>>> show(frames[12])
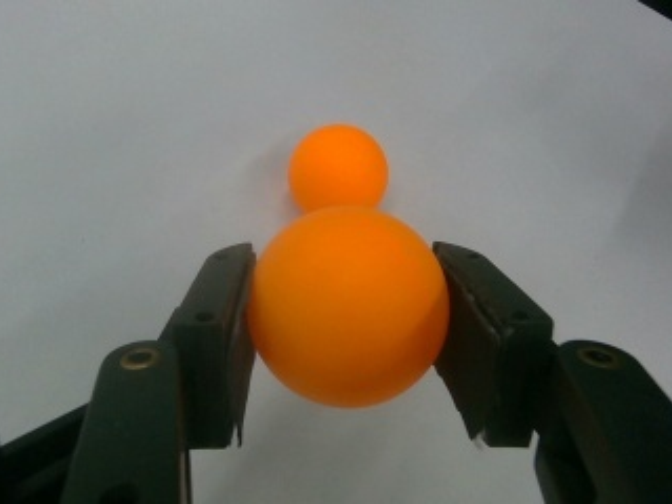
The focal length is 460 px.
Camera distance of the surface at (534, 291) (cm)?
about 21.2cm
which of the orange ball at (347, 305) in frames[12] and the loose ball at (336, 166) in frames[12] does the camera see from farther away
the loose ball
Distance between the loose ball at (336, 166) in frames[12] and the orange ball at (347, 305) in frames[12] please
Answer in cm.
about 10.7cm
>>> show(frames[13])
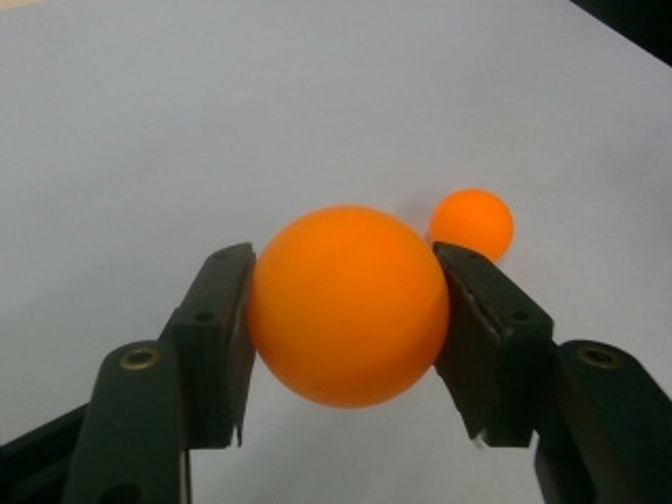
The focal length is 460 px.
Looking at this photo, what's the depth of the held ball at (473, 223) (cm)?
about 21.9cm
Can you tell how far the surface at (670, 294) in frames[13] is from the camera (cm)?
about 28.0cm
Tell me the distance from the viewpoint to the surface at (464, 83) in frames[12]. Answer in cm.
about 27.0cm
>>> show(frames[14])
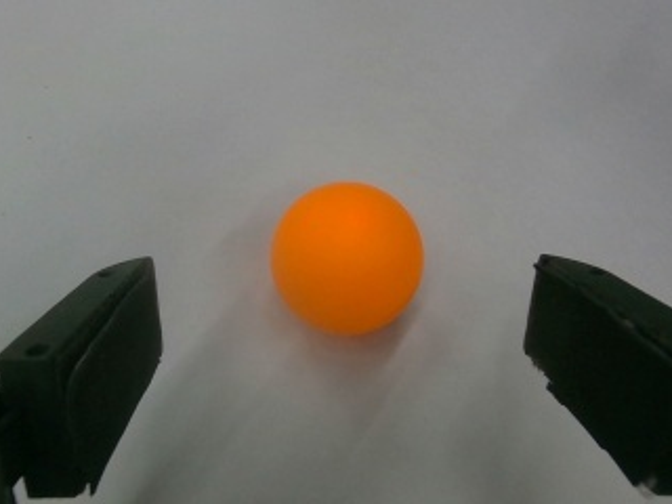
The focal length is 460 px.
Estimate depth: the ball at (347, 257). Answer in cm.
about 10.6cm
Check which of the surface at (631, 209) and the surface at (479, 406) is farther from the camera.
the surface at (631, 209)
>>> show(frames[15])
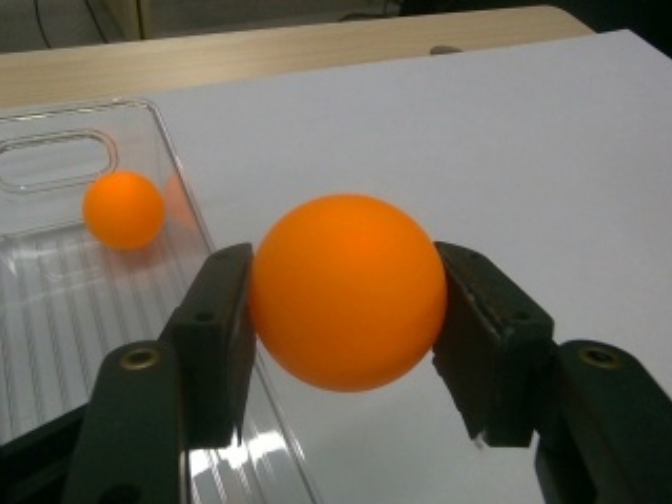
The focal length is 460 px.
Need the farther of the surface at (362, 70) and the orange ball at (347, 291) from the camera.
the surface at (362, 70)
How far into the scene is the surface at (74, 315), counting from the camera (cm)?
about 21.4cm
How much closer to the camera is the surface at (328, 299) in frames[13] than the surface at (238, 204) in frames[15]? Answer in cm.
21.0cm
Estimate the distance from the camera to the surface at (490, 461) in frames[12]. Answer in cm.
about 16.8cm
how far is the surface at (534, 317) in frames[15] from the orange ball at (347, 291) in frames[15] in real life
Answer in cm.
about 2.7cm
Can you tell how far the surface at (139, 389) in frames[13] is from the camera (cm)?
about 5.9cm
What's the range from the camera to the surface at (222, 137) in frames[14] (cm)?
about 16.3cm
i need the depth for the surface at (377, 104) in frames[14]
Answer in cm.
about 18.5cm
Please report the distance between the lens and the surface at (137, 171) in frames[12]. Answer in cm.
about 18.4cm
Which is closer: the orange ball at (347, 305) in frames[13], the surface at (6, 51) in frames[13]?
the orange ball at (347, 305) in frames[13]
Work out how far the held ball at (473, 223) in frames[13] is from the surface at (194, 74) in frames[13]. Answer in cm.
about 18.5cm
